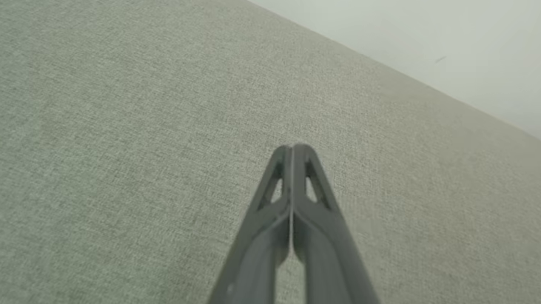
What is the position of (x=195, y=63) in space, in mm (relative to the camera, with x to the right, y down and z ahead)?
(-55, -65, 267)

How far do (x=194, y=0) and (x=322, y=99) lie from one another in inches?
6.78

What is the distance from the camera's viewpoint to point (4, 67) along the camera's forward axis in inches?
8.05

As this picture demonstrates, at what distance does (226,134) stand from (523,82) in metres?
0.63

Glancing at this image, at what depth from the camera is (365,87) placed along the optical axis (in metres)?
0.36

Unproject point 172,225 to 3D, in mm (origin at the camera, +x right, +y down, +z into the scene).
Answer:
(-47, 36, 176)

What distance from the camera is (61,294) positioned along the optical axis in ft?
0.47

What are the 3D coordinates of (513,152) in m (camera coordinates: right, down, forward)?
(0.275, 0.000, 0.384)

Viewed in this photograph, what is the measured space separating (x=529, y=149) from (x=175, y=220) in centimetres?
44.7

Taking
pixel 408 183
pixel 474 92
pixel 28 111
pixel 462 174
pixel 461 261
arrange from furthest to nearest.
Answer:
pixel 474 92 > pixel 462 174 > pixel 408 183 > pixel 461 261 > pixel 28 111

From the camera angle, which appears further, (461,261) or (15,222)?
(461,261)

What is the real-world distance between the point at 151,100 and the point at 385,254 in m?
0.17

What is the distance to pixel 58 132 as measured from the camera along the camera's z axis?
0.617 feet

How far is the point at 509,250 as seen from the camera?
0.815 feet

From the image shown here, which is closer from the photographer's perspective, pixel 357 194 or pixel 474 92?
pixel 357 194

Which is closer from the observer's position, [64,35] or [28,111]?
[28,111]

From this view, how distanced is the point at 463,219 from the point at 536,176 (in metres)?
0.17

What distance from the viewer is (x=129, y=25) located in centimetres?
27.6

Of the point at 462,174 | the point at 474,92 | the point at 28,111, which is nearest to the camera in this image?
the point at 28,111

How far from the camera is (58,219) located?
0.16 m

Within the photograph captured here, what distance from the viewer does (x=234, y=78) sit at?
27.2 centimetres

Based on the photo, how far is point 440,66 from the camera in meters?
0.62

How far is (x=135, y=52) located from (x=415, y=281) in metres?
0.24
